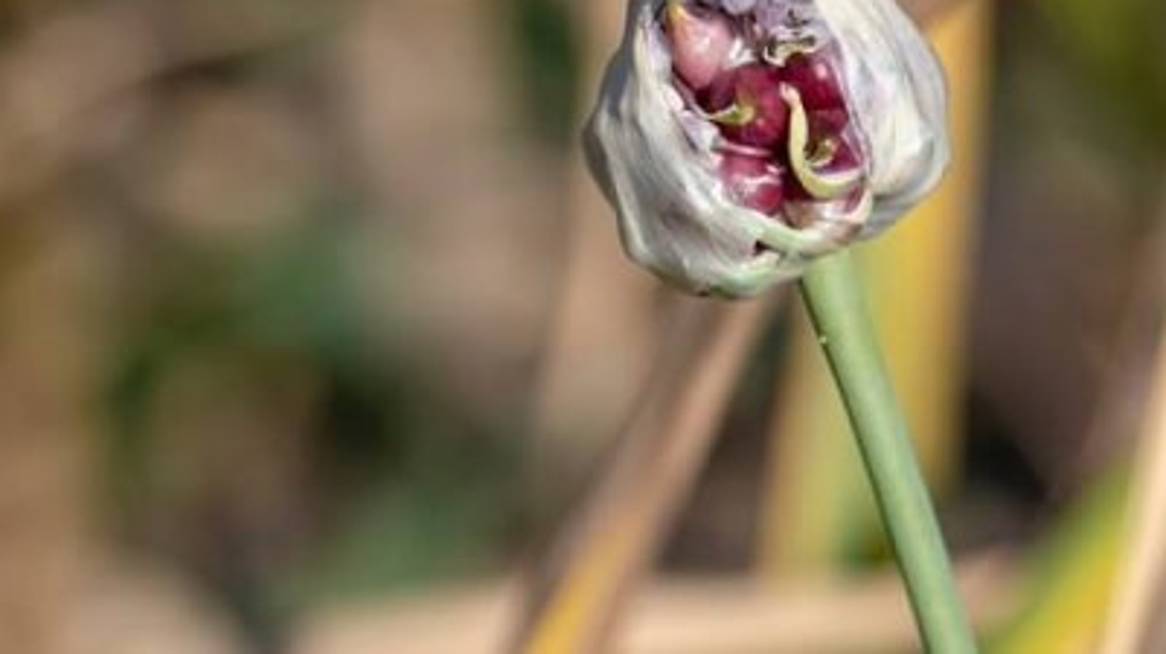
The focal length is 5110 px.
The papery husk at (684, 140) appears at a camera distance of 533 mm.
